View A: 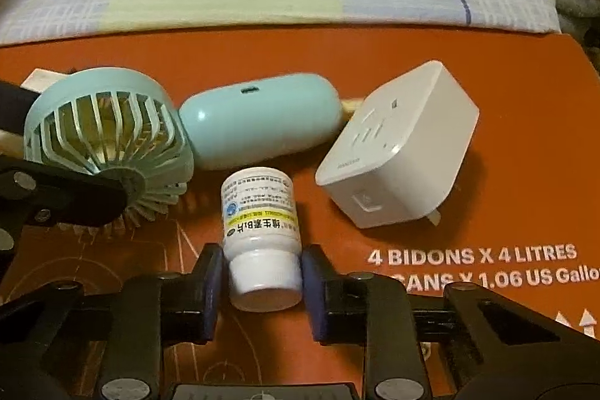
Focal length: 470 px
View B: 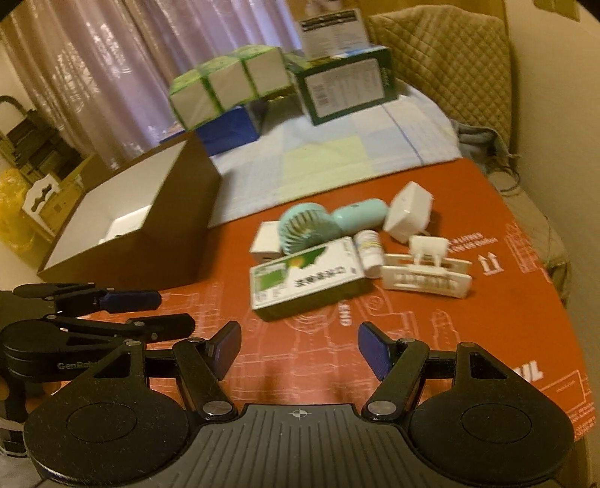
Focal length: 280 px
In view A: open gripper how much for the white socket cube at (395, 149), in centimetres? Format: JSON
{"value_cm": 6.0}
